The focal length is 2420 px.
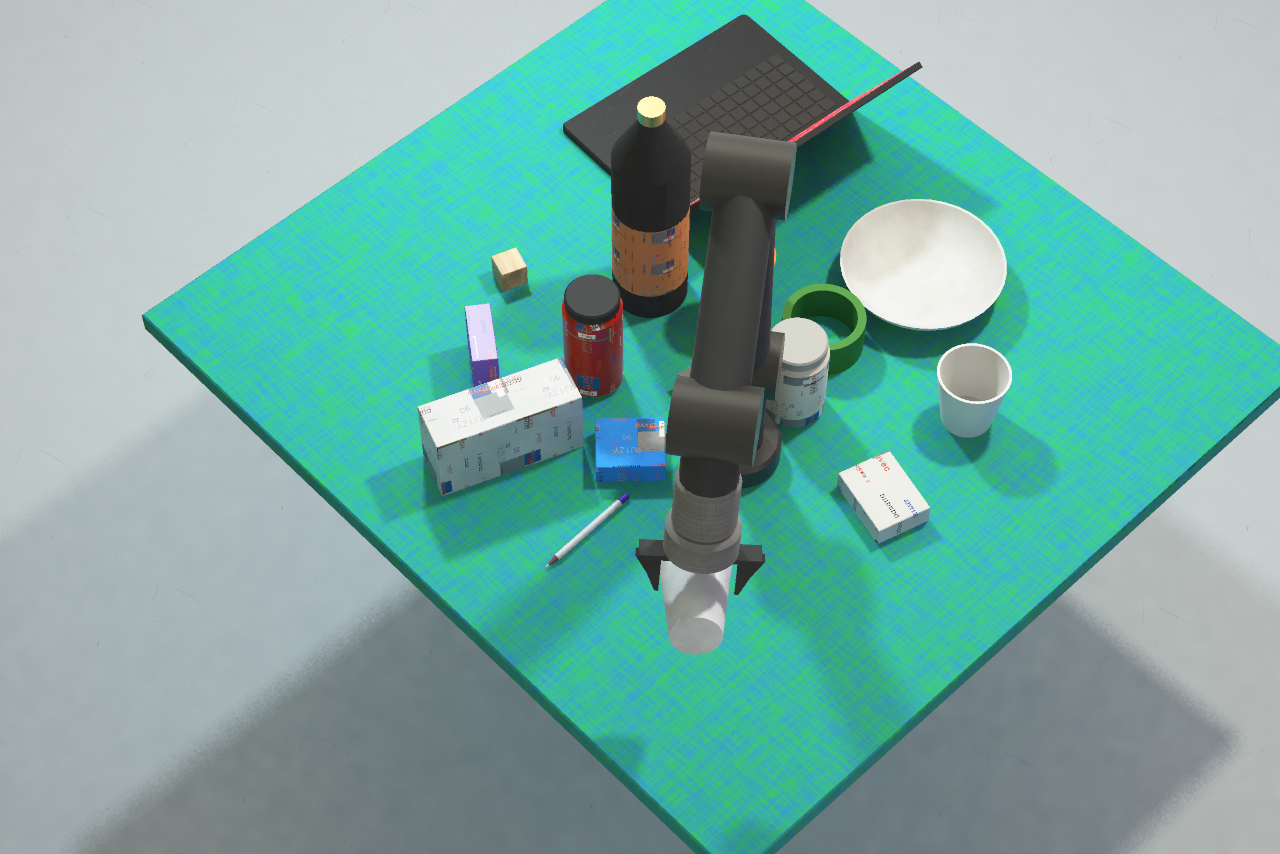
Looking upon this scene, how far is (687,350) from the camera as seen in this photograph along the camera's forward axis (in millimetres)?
2785

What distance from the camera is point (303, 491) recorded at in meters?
3.446

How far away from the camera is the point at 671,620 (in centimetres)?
231.7

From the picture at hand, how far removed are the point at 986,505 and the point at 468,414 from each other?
0.577 m

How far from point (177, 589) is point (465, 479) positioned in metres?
0.840

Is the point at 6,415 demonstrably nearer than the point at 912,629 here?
No

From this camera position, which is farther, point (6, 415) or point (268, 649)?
point (6, 415)

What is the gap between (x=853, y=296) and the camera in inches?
109.04

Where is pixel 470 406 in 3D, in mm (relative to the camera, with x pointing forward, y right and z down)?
(2623, -183, -22)

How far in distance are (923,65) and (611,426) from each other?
1.451m

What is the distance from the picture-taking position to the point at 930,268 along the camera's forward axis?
285.0cm

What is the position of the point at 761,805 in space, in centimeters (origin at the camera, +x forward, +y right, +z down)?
(245.5, 12.3, 38.3)

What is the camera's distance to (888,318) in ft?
9.147

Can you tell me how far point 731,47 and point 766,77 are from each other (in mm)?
66

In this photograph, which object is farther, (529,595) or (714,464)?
(529,595)

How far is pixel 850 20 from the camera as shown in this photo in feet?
13.057

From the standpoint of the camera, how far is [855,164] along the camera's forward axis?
9.671ft
